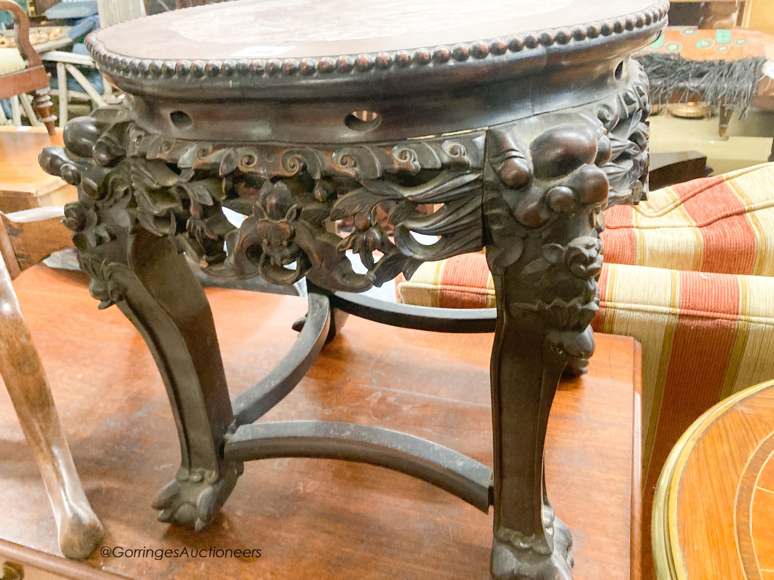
The distance separating the claw foot @ [196, 495] and the cabriole leg @ [181, 373] is roughly 11 cm.
